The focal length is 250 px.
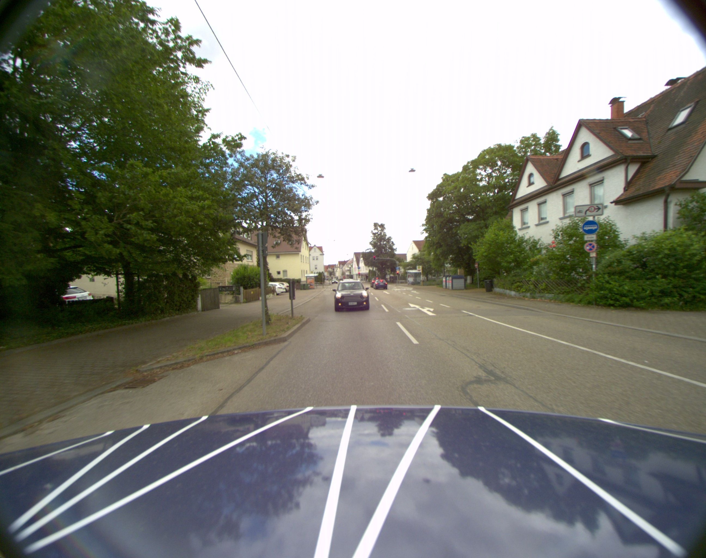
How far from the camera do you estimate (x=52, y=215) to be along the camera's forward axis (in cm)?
552

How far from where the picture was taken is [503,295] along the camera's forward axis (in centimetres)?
1843

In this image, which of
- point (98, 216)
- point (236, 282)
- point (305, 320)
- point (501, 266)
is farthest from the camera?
point (236, 282)

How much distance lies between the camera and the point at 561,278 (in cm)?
1245

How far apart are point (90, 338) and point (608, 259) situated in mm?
18689

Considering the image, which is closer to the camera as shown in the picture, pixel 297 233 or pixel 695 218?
pixel 297 233

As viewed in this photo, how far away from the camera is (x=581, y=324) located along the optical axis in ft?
28.0

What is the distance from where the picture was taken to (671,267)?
8546 millimetres

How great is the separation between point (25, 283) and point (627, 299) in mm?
17288

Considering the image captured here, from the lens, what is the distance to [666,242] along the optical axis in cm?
992

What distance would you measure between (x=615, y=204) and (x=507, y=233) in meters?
5.34

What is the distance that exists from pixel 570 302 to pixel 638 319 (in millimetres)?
2932

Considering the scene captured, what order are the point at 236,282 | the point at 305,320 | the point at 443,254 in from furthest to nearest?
the point at 443,254 > the point at 236,282 > the point at 305,320

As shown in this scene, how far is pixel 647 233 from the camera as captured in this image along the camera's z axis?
10910mm

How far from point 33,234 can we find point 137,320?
15.0 ft

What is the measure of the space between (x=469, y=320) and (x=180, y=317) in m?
12.2

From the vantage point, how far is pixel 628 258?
31.8 feet

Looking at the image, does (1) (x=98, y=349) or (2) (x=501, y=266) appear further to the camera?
(2) (x=501, y=266)

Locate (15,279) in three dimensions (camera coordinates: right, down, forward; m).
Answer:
(-6.80, -0.04, 4.98)

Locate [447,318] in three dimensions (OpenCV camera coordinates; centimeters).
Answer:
(383, 153, 1021)

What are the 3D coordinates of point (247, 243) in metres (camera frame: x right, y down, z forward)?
(-14.01, -5.05, 32.58)

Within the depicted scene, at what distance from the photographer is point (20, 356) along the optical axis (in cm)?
548

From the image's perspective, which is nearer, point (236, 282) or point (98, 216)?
point (98, 216)
